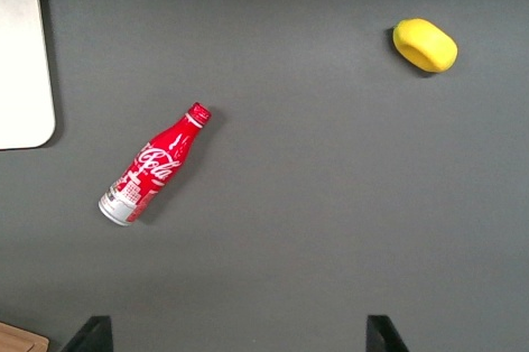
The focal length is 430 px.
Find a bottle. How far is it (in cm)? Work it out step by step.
Pixel: (160, 158)
Opposite edges: (109, 218), (205, 107)
Span in the image = √((205 − 109)² + (218 − 107)²) = 147 px
Real span ≈ 18.7 cm
Distance from the camera = focal length × real span / span in the image = 430 × 18.7 / 147 = 54.7 cm
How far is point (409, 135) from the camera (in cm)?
58.9
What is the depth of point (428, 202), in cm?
60.1
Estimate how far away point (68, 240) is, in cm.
60.5
